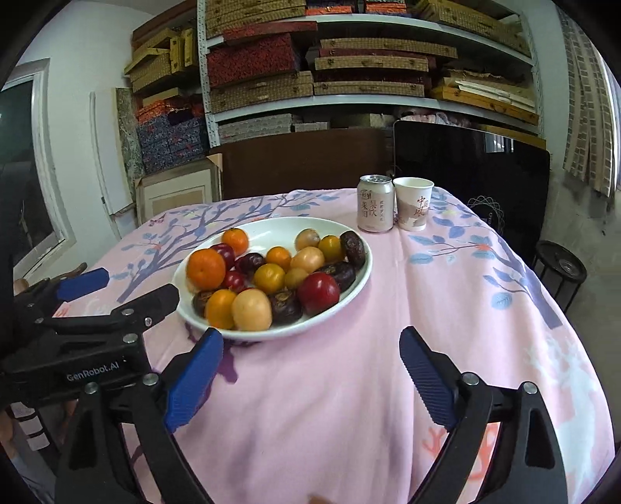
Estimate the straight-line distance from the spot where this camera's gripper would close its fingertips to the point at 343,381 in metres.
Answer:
0.088

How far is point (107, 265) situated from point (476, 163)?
4.620ft

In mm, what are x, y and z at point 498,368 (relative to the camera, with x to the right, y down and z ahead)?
(169, 94, 152)

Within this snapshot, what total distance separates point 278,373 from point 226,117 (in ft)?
4.129

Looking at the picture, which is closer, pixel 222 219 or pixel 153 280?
pixel 153 280

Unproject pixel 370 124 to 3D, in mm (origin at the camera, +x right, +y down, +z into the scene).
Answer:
(285, -684, 996)

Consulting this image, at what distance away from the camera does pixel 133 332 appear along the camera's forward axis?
8.5cm

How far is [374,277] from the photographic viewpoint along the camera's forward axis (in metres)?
0.300

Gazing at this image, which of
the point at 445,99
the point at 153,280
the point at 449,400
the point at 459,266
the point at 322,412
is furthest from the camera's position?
the point at 445,99

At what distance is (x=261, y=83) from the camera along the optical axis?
0.888 meters

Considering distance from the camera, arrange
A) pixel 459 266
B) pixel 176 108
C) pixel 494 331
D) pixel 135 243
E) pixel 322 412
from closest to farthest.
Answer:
pixel 322 412 < pixel 494 331 < pixel 459 266 < pixel 135 243 < pixel 176 108

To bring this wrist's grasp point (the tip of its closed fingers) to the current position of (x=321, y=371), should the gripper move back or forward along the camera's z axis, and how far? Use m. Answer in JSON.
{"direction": "forward", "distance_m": 0.068}

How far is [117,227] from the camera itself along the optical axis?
1.107 metres

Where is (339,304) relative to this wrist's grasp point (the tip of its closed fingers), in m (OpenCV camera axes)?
(0.023, -0.001, 0.084)

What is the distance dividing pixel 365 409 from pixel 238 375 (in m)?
0.116

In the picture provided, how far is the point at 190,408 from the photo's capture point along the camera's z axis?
0.223 feet

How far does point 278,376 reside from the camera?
0.195 metres

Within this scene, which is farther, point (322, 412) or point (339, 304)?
point (339, 304)

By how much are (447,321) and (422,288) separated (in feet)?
0.198

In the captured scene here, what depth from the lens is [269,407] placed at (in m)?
0.170

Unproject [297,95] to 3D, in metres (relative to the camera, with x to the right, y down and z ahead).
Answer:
(-0.067, -0.800, 0.924)

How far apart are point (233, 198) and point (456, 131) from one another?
1.159 m

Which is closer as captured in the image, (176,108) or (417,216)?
(417,216)

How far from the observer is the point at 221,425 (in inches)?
6.07

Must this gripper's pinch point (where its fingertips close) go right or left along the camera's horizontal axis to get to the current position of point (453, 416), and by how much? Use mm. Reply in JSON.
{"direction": "right", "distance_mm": 45}

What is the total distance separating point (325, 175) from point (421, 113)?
61.6 centimetres

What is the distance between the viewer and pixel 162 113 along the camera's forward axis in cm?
105.5
